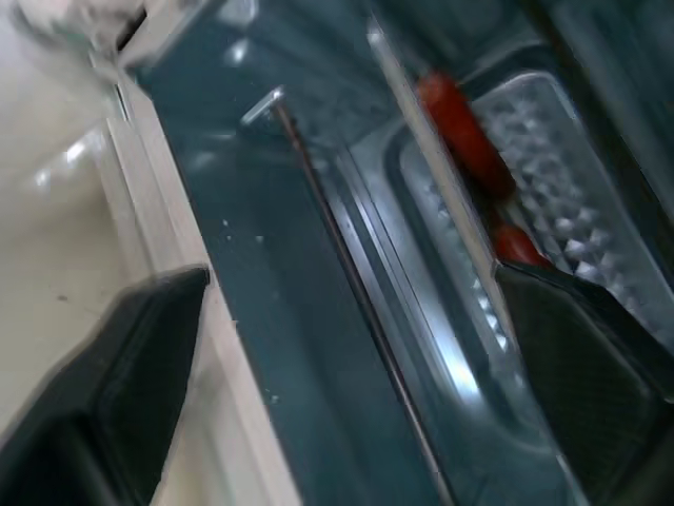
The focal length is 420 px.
**Question:** Give me the range from the camera to pixel (84, 362). Answer in millimetres. Digits only.
**Answer:** 62

**Question:** Need depth of pixel (546, 409) from the camera. Answer in millimetres. Digits only.
**Answer:** 82

**Question:** Estimate how far from the lens pixel (610, 397) is. Answer in millimetres. Digits only.
**Answer:** 63

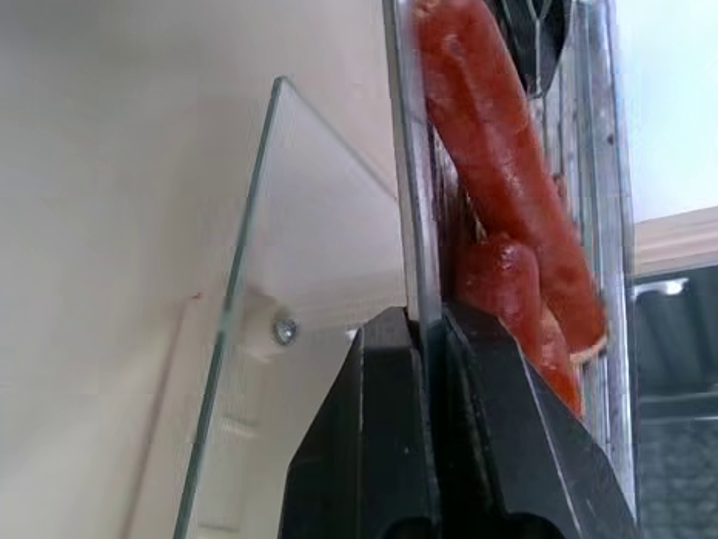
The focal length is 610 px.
**Question:** Give me the range from the camera to pixel (153, 128). Answer in millimetres. Digits only.
**Answer:** 225

**Question:** Need depth of pixel (601, 462) from the camera. Answer in millimetres. Digits only.
**Answer:** 63

**Question:** Estimate how far from the lens pixel (418, 165) is. Answer in millimetres. Digits only.
**Answer:** 92

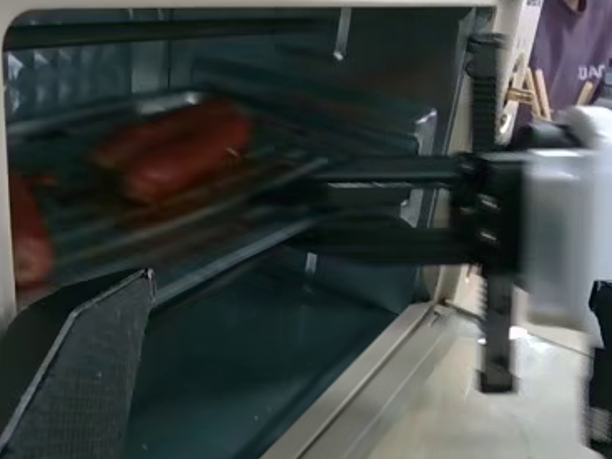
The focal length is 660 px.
**Question:** Give me the range from the camera to pixel (601, 130). Answer in millimetres. Digits only.
**Answer:** 186

**Question:** Need depth of pixel (340, 404) from the camera. Answer in millimetres. Digits only.
**Answer:** 292

**Question:** Estimate how far from the lens pixel (406, 300) is. Answer in millimetres. Digits only.
**Answer:** 378

